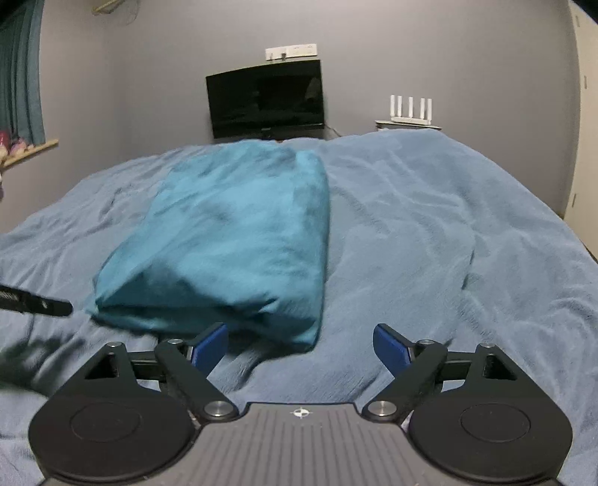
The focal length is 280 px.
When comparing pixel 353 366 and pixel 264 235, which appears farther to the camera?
pixel 264 235

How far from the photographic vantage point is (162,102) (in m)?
1.92

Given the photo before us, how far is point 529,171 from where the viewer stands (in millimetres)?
1475

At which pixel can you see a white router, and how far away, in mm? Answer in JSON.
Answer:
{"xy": [411, 108], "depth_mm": 1549}

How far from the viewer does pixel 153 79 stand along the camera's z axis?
1.81 meters

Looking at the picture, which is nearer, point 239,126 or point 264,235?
point 264,235

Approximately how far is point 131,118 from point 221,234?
2.58m

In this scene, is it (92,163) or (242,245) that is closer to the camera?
(242,245)

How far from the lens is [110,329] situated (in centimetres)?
27.6

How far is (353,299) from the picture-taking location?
0.28m

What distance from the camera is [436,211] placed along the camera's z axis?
16.29 inches

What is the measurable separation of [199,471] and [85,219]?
0.79 metres

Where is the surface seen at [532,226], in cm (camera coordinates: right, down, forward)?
(36.3, -6.0, 32.3)

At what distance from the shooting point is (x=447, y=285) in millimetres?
279

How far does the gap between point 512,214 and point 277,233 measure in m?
0.38

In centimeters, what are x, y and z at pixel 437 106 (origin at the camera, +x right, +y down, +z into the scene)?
(92.7, -104.3, 149.6)

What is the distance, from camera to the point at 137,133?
207.9 cm

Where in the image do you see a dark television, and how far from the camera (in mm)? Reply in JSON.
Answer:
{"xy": [265, 99], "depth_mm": 1681}

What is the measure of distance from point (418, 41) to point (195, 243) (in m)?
1.99
